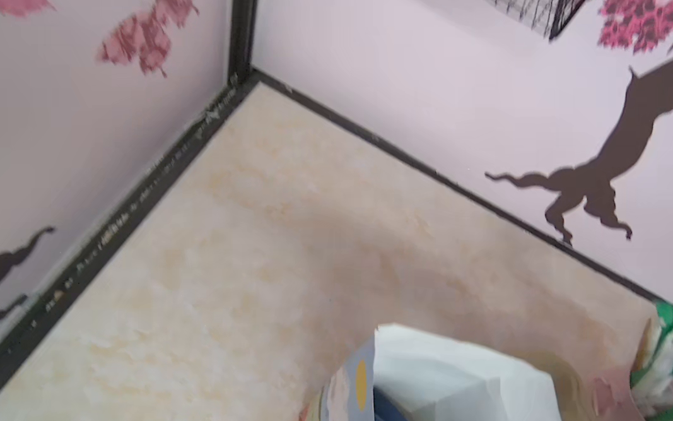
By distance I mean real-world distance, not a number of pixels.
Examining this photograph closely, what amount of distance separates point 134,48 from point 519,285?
61.1 centimetres

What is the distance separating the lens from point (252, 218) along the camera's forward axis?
590 mm

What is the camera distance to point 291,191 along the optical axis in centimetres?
63.4

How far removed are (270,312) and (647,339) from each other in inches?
16.27

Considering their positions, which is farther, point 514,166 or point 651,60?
point 514,166

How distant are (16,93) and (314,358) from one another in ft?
1.29

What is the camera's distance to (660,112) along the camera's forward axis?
59.1 centimetres

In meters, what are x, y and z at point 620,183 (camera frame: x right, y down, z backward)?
(0.433, -0.035, -0.674)

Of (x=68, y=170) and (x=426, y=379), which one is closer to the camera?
(x=426, y=379)

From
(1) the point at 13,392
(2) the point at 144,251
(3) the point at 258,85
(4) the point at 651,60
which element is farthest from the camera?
(3) the point at 258,85

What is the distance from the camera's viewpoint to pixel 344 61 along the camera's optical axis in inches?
27.50

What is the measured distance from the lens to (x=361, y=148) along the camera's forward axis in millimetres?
722

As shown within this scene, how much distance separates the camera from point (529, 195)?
740 mm

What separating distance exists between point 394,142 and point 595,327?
0.42 metres

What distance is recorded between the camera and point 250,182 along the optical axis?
24.47 inches

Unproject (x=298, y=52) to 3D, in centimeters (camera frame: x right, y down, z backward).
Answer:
(-6.4, -24.0, -71.5)

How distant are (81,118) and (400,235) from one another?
43.8 centimetres

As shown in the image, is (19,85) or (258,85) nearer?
(19,85)

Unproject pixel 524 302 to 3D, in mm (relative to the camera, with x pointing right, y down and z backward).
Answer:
(283, 133, -646)

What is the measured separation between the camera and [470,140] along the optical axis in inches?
27.95

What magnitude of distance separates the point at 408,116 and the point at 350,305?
32.4 cm

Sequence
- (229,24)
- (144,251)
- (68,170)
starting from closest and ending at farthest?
1. (68,170)
2. (144,251)
3. (229,24)

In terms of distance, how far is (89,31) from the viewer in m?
0.42
